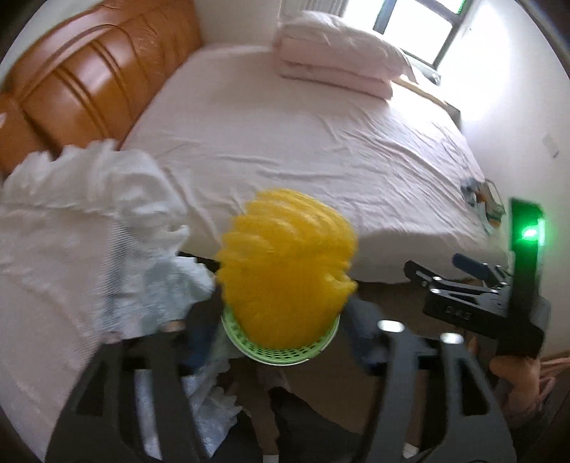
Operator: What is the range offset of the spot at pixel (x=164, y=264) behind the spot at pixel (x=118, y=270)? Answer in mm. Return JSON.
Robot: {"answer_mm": 87}
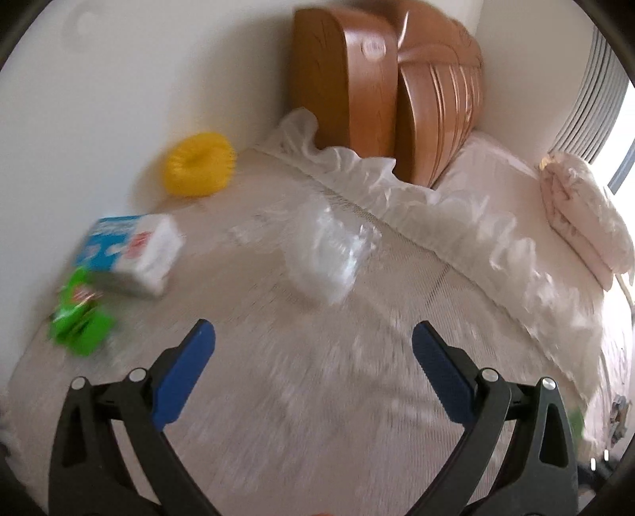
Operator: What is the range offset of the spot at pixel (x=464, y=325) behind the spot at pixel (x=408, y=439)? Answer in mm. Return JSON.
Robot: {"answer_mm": 44}
